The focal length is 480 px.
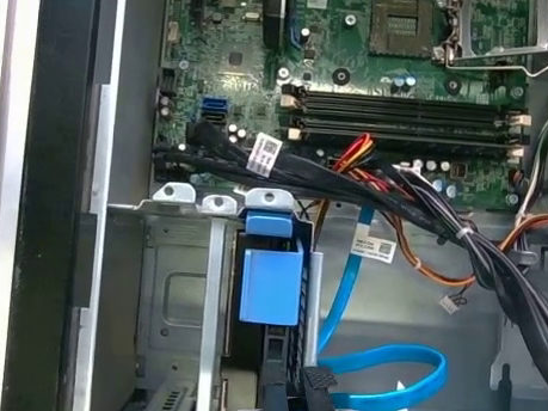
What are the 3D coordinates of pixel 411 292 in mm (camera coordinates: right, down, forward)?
(95, 60, 329)

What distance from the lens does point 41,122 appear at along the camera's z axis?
15.4cm

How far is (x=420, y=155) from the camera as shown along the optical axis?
0.310m

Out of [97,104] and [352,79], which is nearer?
[97,104]

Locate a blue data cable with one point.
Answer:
(383,355)

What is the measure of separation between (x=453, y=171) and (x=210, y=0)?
0.645 feet

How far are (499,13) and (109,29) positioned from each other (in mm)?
273

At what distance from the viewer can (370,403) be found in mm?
167

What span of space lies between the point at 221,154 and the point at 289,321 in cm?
11.8

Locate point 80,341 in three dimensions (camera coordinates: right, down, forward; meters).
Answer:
(-0.065, 0.046, 0.158)

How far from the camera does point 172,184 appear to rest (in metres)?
0.170

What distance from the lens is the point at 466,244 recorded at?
9.76 inches

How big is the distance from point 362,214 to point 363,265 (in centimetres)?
7.2

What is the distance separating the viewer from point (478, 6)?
0.322 m

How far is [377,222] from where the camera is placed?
296 mm

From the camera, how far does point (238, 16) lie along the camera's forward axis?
319mm

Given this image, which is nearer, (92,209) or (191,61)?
(92,209)

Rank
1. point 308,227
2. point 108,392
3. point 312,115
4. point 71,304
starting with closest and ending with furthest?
point 71,304, point 308,227, point 108,392, point 312,115
